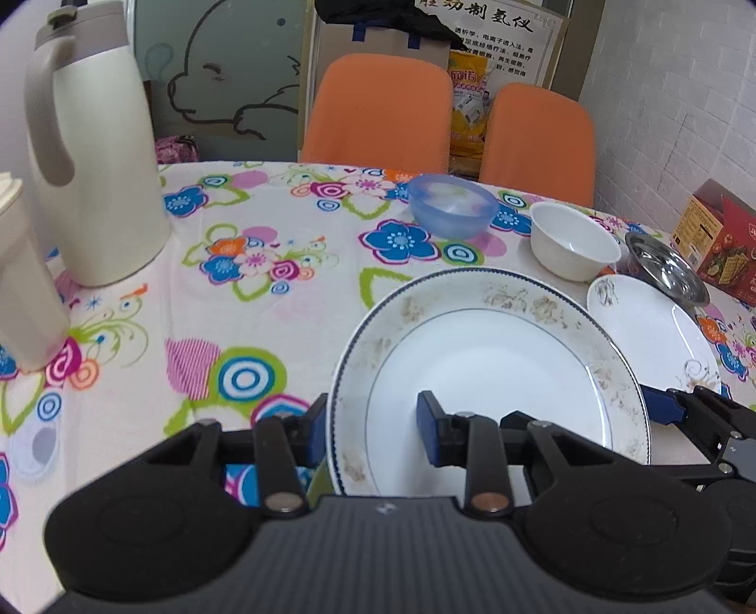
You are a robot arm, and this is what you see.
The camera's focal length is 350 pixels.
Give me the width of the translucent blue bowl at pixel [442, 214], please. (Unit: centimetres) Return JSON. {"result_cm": 8.3}
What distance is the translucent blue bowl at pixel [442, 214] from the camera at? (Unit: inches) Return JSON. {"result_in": 12.3}
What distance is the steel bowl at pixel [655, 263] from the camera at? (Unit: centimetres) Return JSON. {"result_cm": 36.2}
